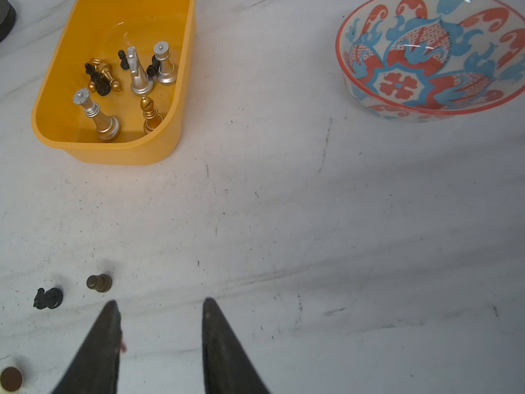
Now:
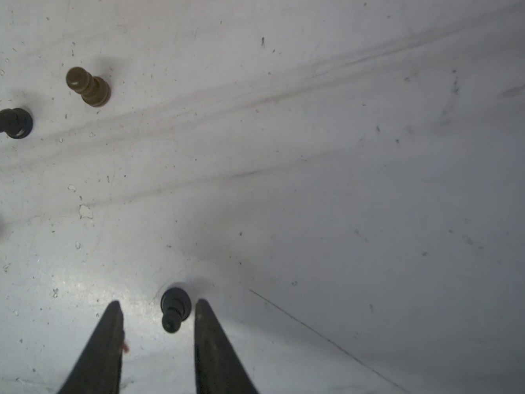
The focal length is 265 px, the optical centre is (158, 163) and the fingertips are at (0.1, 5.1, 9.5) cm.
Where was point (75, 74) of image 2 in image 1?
[93, 280]
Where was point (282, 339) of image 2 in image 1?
out of view
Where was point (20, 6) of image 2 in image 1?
[66, 221]
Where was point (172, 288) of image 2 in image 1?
out of view
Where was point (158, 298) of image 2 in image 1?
out of view
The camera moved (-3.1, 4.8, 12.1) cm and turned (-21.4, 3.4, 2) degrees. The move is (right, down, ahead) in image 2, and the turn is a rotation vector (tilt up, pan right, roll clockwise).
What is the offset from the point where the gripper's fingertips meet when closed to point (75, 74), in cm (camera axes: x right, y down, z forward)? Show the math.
Match in image 1: (93, 280)
Lens distortion: small, but non-square pixels can throw off triangulation
Depth ~ 13.1 cm
Right of the camera ~ -4.1 cm
Down from the camera ~ -4.1 cm
Offset = (right, down, depth) - fingertips = (-4.1, -4.1, 13.1) - (0.1, 5.1, 9.5) = (-4.2, -9.2, 3.6) cm
Would the fingertips close on that exact spot? no
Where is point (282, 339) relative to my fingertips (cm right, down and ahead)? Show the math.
Match in image 1: out of view, so can't triangulate
Depth ~ 12.6 cm
Right of the camera ~ 5.9 cm
Down from the camera ~ 7.8 cm
Offset = (right, down, depth) - fingertips = (5.9, 7.8, 12.6) - (0.1, 5.1, 9.5) = (5.8, 2.7, 3.1) cm
Would the fingertips close on that exact spot? no
